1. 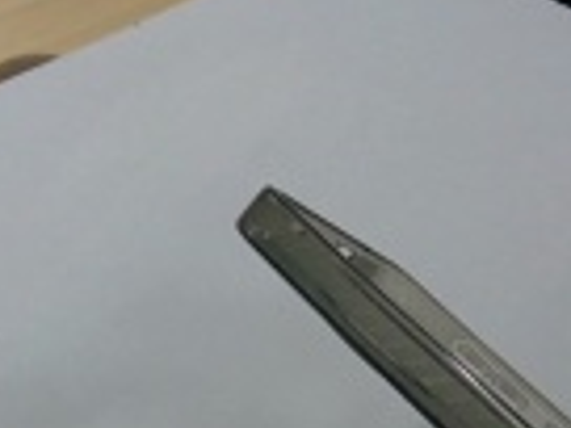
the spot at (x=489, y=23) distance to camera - 49 cm.
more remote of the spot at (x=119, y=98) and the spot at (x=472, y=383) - The spot at (x=119, y=98).
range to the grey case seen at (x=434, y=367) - 16 cm.
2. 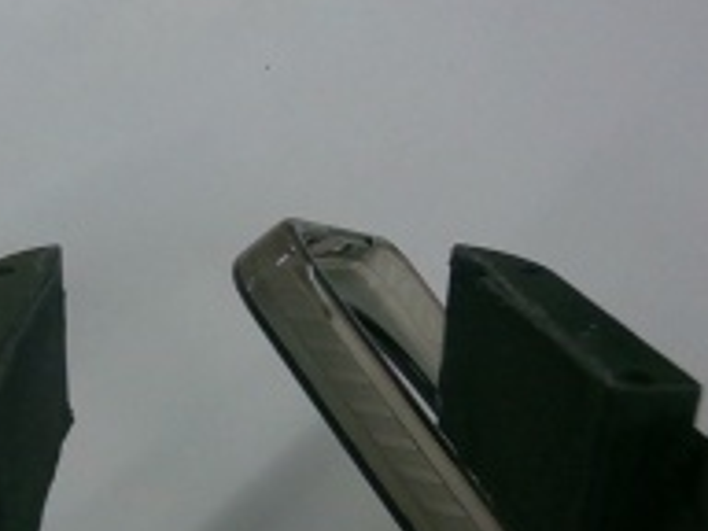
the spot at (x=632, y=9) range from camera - 39 cm.
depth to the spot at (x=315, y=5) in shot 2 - 32 cm.
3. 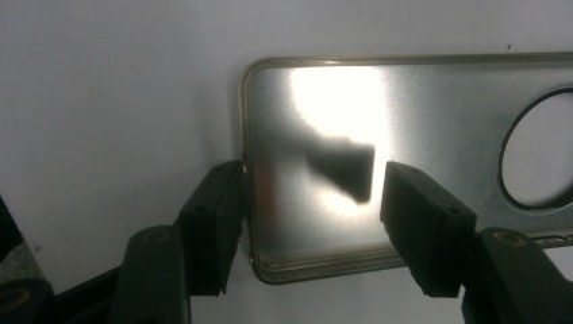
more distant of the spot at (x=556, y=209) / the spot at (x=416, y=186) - The spot at (x=556, y=209).
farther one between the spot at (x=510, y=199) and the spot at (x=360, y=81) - The spot at (x=510, y=199).
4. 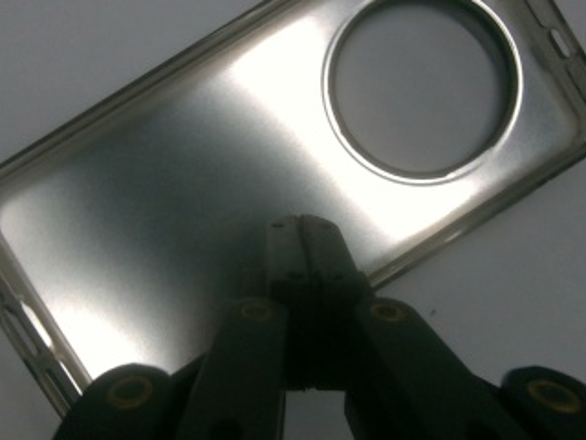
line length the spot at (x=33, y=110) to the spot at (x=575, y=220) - 19 cm.
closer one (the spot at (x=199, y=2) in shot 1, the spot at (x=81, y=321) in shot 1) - The spot at (x=81, y=321) in shot 1.
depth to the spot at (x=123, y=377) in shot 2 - 23 cm.
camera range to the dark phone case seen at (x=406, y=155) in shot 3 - 11 cm.
